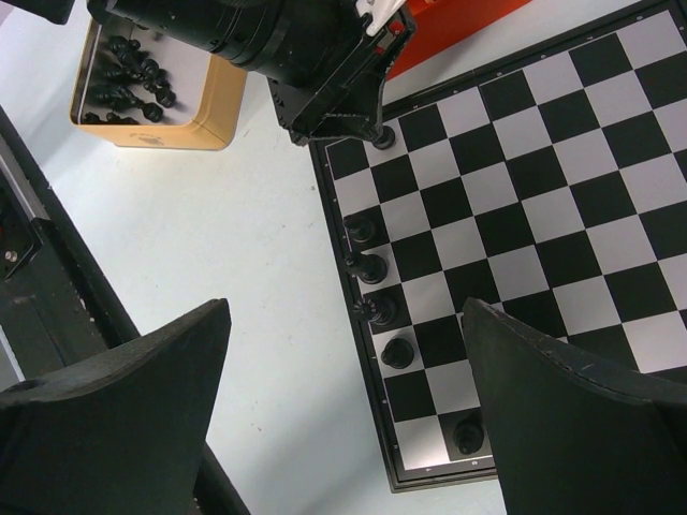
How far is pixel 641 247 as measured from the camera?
0.293 meters

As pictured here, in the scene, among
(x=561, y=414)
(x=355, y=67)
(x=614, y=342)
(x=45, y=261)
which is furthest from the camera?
(x=45, y=261)

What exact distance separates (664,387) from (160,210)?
0.485 meters

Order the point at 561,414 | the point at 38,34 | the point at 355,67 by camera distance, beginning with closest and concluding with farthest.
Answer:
the point at 561,414
the point at 355,67
the point at 38,34

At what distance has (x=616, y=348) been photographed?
0.949ft

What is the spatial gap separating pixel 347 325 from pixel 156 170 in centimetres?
29.3

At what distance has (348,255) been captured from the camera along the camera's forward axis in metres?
0.333

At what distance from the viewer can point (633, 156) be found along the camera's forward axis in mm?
303

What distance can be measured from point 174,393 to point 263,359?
0.308 m

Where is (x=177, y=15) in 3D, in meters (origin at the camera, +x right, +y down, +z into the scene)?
(-0.076, -0.109, 0.185)

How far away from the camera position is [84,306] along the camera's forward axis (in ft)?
1.585

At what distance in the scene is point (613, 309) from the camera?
0.962 feet

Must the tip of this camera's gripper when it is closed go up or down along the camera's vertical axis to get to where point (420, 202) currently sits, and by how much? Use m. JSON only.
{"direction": "up", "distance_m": 0.065}

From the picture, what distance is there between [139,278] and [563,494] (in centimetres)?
47.5

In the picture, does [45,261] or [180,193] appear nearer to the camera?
[180,193]

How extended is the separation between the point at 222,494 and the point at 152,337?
36.3 centimetres

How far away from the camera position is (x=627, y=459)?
0.204ft

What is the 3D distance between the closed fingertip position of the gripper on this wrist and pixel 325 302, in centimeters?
24.0

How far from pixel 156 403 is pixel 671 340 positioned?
32.1 centimetres

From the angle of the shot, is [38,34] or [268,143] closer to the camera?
[268,143]

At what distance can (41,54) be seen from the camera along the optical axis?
58.5cm

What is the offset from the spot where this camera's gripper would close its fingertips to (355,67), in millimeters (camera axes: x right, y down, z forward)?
(5, -124, 82)

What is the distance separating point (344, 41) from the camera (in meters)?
0.225

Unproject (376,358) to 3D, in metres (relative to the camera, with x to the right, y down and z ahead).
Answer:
(0.023, 0.081, 0.345)

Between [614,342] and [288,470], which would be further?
[288,470]

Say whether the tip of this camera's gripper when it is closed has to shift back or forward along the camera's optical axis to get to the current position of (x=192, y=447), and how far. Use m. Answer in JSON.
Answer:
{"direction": "back", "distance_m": 0.035}

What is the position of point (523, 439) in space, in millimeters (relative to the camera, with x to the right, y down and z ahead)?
(42, 43, 99)
